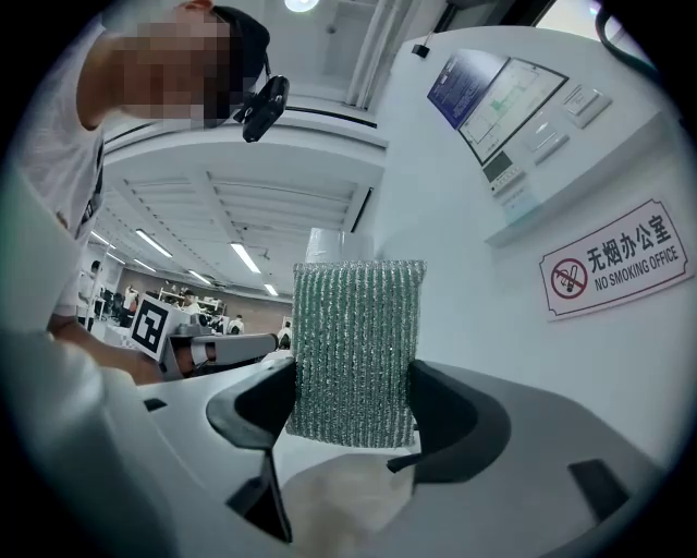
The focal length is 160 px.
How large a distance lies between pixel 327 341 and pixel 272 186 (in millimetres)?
2161

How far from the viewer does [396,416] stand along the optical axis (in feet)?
0.255

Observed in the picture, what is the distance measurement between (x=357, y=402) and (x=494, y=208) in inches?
16.10

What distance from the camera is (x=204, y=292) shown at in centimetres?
471.4

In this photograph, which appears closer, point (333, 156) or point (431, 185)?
point (431, 185)

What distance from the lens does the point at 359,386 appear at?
8.3cm

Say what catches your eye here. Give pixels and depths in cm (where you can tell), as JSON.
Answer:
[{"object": "pan", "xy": [349, 500]}, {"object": "scrubber", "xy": [357, 351], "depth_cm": 8.6}]

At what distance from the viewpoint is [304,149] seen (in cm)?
105.1

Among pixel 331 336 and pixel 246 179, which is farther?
pixel 246 179

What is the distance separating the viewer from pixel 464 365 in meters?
0.312

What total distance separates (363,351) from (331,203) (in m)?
2.130

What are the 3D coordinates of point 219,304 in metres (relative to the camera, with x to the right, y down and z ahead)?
(-4.453, 0.871, 4.711)

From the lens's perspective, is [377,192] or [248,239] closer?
[377,192]

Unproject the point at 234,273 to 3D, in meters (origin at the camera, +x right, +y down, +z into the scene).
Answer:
(-3.295, -0.173, 4.134)

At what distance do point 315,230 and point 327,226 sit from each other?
157.5cm

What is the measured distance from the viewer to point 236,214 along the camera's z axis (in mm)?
2093

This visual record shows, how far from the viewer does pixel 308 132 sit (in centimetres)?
110.6

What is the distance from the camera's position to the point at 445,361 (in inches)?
14.57
